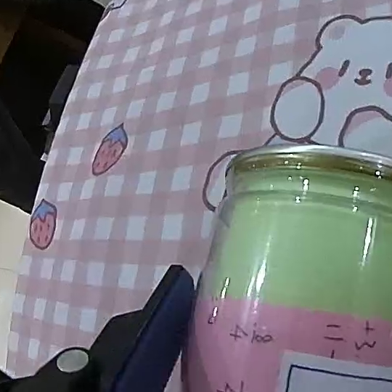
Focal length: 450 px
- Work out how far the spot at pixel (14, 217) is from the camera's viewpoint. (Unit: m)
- ~1.778 m.
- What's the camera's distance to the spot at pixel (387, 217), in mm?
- ~87 mm.
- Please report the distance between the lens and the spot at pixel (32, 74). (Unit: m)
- ~0.927 m.
